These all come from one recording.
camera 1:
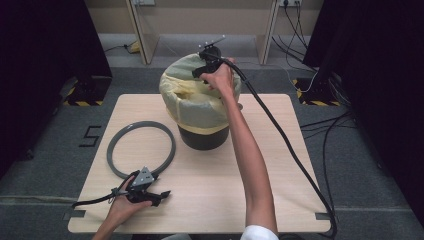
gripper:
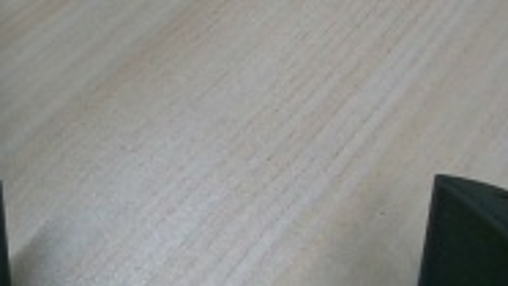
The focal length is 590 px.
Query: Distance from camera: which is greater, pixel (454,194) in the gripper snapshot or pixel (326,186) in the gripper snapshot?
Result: pixel (326,186) in the gripper snapshot
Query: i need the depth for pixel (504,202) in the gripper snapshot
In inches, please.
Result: 3.4
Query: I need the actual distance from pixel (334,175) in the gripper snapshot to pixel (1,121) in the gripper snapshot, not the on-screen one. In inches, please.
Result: 2.7
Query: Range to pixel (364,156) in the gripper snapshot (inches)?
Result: 4.9
